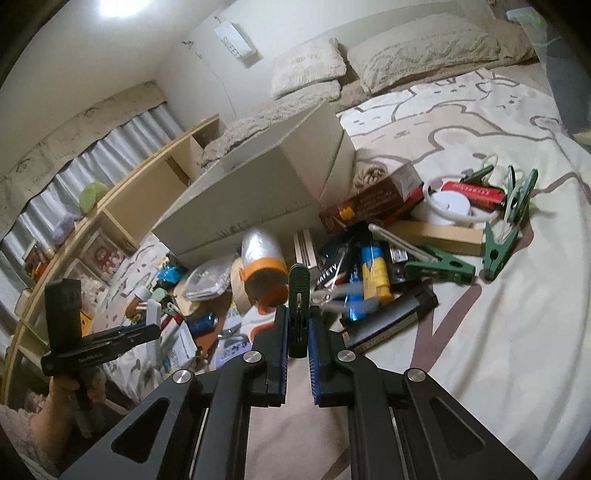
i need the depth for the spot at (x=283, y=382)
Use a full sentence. In camera coordinates, the spot at (x=283, y=382) has a depth of 7.2 cm.
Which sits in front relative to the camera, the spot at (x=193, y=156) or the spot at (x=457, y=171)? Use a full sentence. Weighing the spot at (x=193, y=156) against the spot at (x=457, y=171) for camera distance, the nearer is the spot at (x=457, y=171).
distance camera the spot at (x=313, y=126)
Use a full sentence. Along the camera's viewing axis, the spot at (x=313, y=126) is 25.2 cm out.
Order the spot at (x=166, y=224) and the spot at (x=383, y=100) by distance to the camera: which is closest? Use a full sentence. Looking at the spot at (x=166, y=224) and the spot at (x=383, y=100), what sits nearer the lens is the spot at (x=166, y=224).
